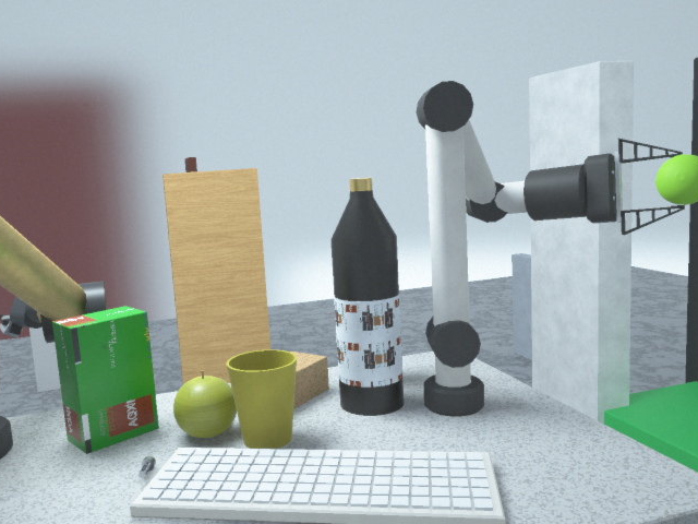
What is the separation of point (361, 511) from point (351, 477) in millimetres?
60

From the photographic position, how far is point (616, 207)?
878 millimetres

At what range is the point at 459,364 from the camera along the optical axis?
0.835 m

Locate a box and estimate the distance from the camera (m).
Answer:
(106, 377), 0.783 m

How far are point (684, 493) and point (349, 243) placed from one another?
44.4cm

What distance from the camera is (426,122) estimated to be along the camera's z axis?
800mm

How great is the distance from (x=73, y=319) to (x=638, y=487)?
0.665 m

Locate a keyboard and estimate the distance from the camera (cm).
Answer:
(324, 487), 63.9 cm

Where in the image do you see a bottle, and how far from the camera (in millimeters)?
(366, 306), 832 millimeters

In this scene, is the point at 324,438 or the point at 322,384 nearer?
the point at 324,438

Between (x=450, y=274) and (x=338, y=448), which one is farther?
(x=450, y=274)

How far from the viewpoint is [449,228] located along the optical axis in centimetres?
81.7

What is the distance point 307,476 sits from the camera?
66.2 centimetres

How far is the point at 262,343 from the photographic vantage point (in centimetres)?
250.2

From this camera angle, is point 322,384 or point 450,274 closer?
point 450,274

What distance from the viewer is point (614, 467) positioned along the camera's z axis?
694 mm

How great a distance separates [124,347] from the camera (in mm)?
798

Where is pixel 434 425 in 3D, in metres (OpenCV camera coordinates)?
(0.107, 0.205, 0.819)

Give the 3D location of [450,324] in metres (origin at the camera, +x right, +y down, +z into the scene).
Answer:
(0.129, 0.080, 0.827)

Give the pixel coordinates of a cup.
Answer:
(264,396)

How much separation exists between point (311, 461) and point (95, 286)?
523mm
